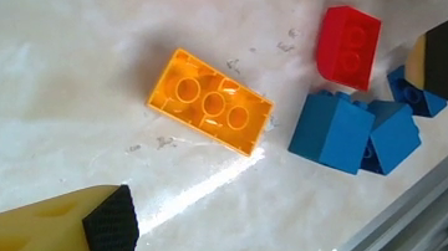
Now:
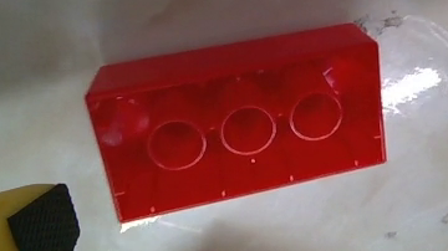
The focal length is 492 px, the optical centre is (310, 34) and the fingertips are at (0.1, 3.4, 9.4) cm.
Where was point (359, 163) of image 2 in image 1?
out of view
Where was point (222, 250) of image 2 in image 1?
[165, 42]
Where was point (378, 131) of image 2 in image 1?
out of view
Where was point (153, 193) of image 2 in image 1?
out of view
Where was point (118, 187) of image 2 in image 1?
out of view
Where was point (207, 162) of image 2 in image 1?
out of view
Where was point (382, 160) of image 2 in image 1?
out of view
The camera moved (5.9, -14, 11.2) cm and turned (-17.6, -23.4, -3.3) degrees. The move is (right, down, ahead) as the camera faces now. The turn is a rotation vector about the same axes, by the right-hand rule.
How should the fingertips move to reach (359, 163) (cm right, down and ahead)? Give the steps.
In image 1: out of view, so can't triangulate
Depth by eye ≈ 11.9 cm
Right of the camera = (x - centre x) · depth / focal length = (359 - 310) · 11.9 / 492 = 1.2 cm
Down from the camera = (y - centre y) · depth / focal length = (163 - 34) · 11.9 / 492 = 3.1 cm
Offset = (right, down, depth) - fingertips = (1.2, 3.1, 11.9) - (0.1, 3.4, 9.4) = (1.1, -0.3, 2.5) cm
Between the fingers? no
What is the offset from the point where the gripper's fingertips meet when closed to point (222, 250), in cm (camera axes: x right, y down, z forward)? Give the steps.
In image 1: (165, 42)
Lens distortion: small
Corrected for the turn = (165, 42) rotated by (17.6, 23.4, 3.3) degrees = (374, -116)
Shift in y = -116 - 250 = -366 px
Pixels from centre = -116 - 34 = -150 px
Depth = (focal length · move down - pixels from centre · move ahead) / shift = (492 · (-14) - (-150) · 11.2) / (-366) = (-6888 - (-1680)) / (-366) = -5208 / (-366) = 14.2 cm
Right of the camera = (x - centre x) · depth / focal length = (222 - 310) · 14.2 / 492 = -2.5 cm
Down from the camera = (y - centre y) · depth / focal length = (250 - 34) · 14.2 / 492 = 6.2 cm
Offset = (right, down, depth) - fingertips = (-2.5, 6.2, 14.2) - (0.1, 3.4, 9.4) = (-2.6, 2.8, 4.8) cm
Between the fingers? no
